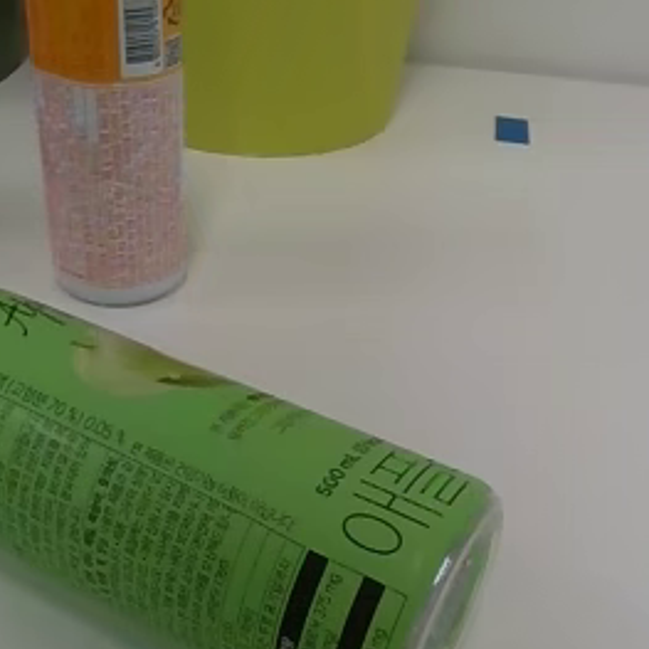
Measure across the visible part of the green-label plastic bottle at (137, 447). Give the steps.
Physical span ≈ 5.9 cm
Opposite edges: (81, 586), (174, 360)
Span in the image = √((174 - 81)² + (586 - 360)²) = 244 px
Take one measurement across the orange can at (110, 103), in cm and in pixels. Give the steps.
Physical span ≈ 5.0 cm
Opposite edges: (38, 104), (184, 102)
Span in the image = √((184 - 38)² + (104 - 102)²) = 146 px
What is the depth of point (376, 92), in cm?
50.6
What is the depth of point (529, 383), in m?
0.351
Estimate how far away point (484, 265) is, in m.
0.420
